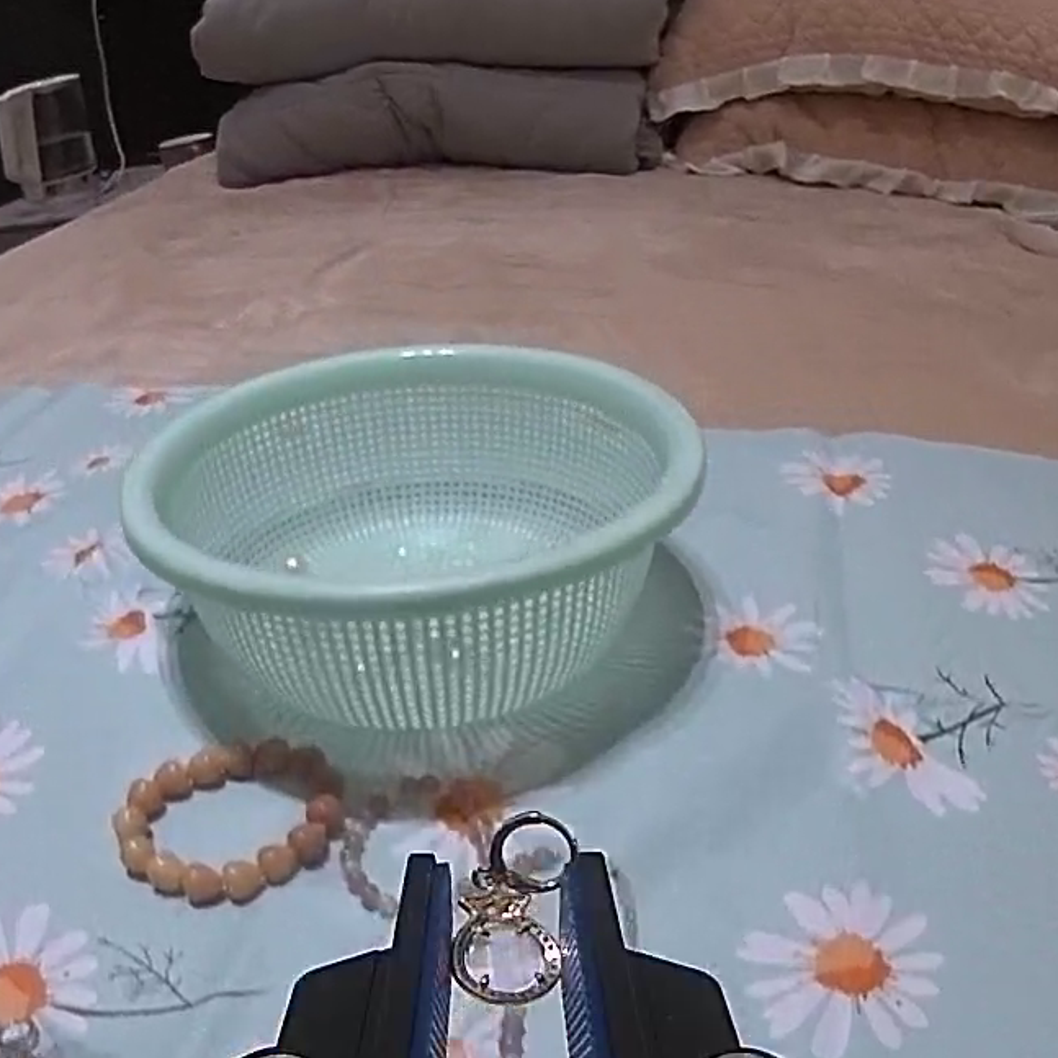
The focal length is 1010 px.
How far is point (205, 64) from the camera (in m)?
1.204
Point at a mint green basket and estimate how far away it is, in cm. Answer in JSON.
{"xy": [412, 532], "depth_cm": 45.4}
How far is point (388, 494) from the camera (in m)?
0.462
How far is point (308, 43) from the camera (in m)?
1.151
